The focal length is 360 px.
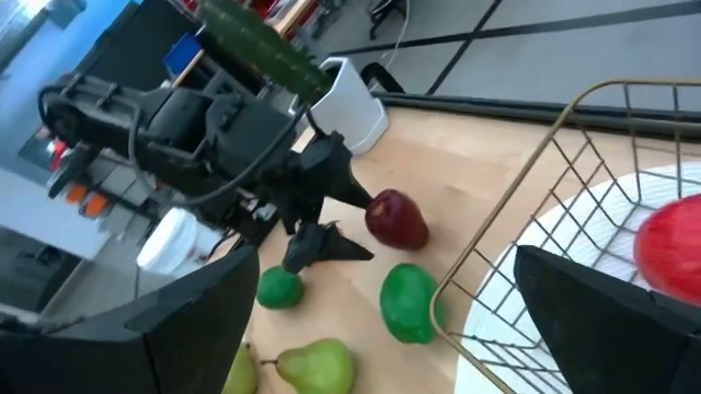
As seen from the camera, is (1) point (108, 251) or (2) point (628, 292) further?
(1) point (108, 251)

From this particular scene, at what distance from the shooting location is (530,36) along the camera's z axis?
1818 mm

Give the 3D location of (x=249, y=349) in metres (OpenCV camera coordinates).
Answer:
(-0.170, 0.250, 0.586)

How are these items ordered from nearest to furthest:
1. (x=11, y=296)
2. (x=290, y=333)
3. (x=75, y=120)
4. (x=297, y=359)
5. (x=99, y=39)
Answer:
(x=297, y=359), (x=75, y=120), (x=290, y=333), (x=99, y=39), (x=11, y=296)

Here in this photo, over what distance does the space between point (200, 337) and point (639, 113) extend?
41.2 cm

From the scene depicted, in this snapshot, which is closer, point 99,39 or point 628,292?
point 628,292

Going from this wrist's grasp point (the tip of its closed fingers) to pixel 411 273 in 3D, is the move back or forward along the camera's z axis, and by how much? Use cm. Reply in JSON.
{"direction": "forward", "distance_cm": 26.2}

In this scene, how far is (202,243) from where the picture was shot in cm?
234.9

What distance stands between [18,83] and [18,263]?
7.446 ft

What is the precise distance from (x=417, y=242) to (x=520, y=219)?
120 mm

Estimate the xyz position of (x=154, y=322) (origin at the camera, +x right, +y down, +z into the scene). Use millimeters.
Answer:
(-34, 22, 61)

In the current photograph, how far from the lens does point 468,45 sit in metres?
2.166

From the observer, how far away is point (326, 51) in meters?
3.906

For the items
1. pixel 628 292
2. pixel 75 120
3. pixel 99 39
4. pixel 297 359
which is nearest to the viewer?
pixel 628 292

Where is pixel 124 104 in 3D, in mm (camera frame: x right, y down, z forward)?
(-254, -106, 392)

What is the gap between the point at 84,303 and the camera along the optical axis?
15.660 feet

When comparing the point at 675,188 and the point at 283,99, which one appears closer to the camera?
the point at 675,188

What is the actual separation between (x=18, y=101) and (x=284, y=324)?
503.3cm

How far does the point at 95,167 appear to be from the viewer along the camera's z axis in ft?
7.554

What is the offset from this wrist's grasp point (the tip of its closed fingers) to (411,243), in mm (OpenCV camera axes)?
(62, 36, 326)

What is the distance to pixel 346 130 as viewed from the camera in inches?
24.66

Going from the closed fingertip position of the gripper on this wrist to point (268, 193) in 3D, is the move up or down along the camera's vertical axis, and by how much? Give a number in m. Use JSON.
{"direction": "up", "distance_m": 0.025}

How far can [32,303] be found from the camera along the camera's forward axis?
4651 millimetres

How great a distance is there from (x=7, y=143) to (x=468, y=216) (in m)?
5.395

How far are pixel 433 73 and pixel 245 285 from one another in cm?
237.8

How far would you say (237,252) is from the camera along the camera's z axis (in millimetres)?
99

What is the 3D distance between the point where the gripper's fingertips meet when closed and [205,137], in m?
0.277
